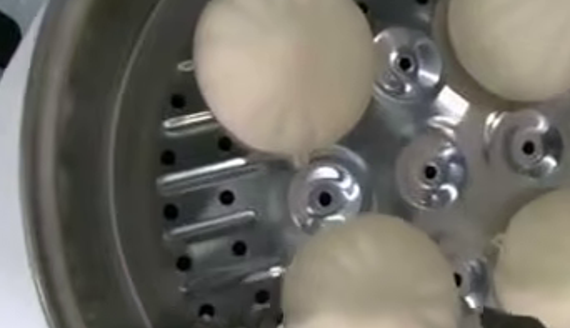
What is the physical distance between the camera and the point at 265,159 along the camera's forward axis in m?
0.25

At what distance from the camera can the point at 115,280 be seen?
0.22m

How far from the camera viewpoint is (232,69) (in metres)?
0.21

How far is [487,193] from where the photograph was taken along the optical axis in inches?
9.74

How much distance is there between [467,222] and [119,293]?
154 millimetres

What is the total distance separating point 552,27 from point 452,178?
0.08m

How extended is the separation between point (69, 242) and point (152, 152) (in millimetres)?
73

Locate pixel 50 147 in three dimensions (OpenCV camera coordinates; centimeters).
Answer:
(-7.1, -0.5, 17.9)

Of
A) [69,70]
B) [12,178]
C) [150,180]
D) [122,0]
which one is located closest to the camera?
[69,70]

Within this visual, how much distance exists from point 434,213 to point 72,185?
15.1 centimetres

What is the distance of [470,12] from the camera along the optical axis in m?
0.23

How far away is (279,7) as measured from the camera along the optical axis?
206 mm

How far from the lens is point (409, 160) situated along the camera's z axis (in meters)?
0.25

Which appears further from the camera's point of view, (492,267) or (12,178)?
(12,178)

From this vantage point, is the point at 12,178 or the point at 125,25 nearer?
the point at 125,25

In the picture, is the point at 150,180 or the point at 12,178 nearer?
the point at 150,180

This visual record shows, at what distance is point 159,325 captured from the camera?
0.24 metres

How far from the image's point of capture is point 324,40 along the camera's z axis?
206 mm

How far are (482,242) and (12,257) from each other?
0.31 meters

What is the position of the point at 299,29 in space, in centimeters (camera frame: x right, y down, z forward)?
(0.6, -4.9, 20.4)

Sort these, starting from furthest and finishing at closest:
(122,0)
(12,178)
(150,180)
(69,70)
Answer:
1. (12,178)
2. (150,180)
3. (122,0)
4. (69,70)

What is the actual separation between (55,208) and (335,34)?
11.4cm

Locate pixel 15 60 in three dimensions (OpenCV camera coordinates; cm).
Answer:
(-18.0, -6.9, 39.7)
